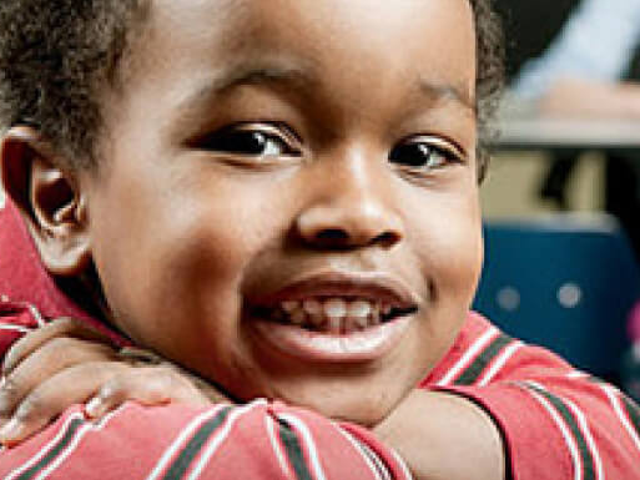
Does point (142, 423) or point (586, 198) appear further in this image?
point (586, 198)

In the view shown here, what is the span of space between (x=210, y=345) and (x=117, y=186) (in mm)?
81

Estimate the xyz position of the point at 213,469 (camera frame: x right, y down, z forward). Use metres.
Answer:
(-0.04, 0.09, 0.59)

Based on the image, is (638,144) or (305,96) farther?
(638,144)

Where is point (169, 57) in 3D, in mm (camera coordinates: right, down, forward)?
(-63, -76, 660)

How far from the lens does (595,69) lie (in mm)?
3914

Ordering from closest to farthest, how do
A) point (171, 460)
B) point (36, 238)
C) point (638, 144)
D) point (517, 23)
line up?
point (171, 460)
point (36, 238)
point (638, 144)
point (517, 23)

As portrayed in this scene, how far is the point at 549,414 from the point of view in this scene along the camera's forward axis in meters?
0.73

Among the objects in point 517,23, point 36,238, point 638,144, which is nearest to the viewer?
point 36,238

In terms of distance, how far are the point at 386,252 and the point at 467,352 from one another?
167mm

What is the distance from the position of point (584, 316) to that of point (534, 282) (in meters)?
0.09

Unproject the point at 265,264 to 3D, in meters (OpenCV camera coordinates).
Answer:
(-0.02, 0.01, 0.65)

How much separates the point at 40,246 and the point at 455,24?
22 cm

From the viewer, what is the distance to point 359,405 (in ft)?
2.23

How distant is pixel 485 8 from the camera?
774mm

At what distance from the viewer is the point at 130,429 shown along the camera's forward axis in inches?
23.7

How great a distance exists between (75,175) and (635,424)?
29 cm

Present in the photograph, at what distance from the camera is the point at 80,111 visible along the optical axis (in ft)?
2.33

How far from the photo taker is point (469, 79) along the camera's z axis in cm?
70

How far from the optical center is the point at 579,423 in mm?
735

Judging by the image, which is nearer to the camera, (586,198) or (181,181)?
(181,181)

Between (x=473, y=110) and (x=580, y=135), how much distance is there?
2.65 m

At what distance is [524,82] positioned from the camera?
408 centimetres
